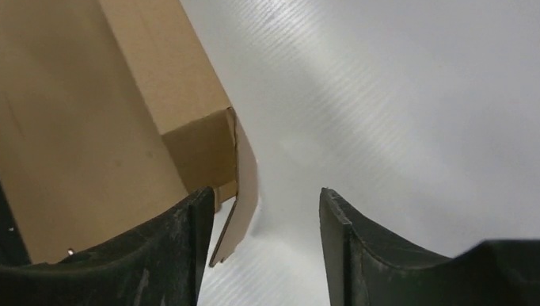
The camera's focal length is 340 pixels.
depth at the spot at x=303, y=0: 28.1 cm
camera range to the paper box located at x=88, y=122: 28.4 cm
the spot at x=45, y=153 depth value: 28.3 cm
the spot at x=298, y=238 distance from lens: 26.2 cm
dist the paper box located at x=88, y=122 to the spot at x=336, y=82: 20.4 cm
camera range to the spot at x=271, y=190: 26.7 cm
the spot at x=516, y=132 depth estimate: 25.7 cm
